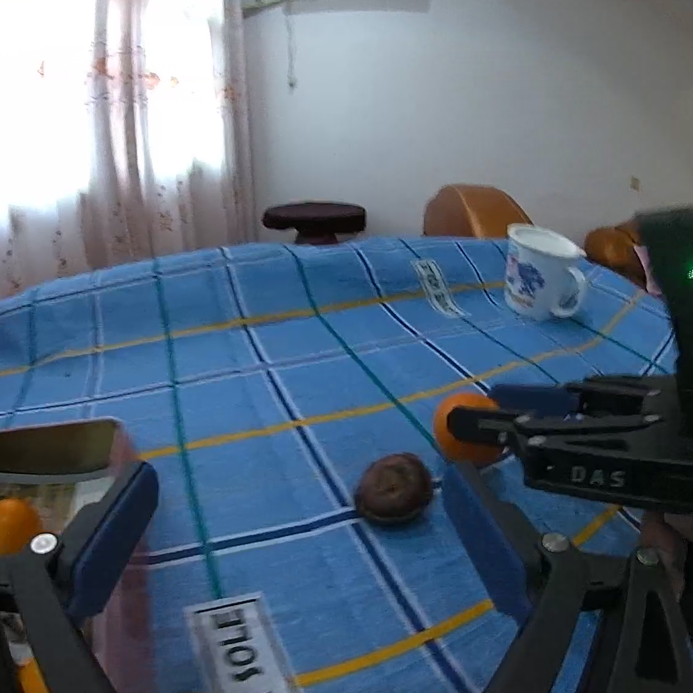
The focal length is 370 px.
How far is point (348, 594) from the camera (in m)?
0.148
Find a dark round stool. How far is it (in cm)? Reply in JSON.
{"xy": [314, 218], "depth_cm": 192.8}
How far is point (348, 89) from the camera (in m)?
1.944
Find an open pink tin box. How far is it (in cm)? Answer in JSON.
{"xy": [33, 432], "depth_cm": 18.1}
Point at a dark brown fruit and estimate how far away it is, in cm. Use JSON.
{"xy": [393, 487], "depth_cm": 17.7}
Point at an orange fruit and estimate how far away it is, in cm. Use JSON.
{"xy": [12, 523], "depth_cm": 14.1}
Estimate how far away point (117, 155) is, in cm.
111.3
